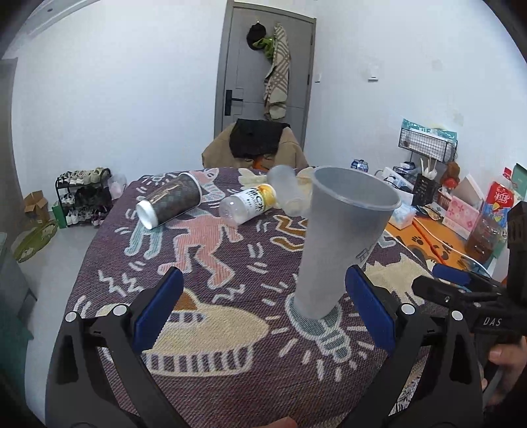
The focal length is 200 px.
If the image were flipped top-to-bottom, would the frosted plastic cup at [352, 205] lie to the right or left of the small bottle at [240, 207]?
right
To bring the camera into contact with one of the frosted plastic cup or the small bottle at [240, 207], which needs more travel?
the small bottle
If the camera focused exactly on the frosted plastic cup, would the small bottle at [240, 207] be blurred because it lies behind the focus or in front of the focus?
behind the focus
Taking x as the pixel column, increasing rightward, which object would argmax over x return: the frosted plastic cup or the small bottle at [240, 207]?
the frosted plastic cup
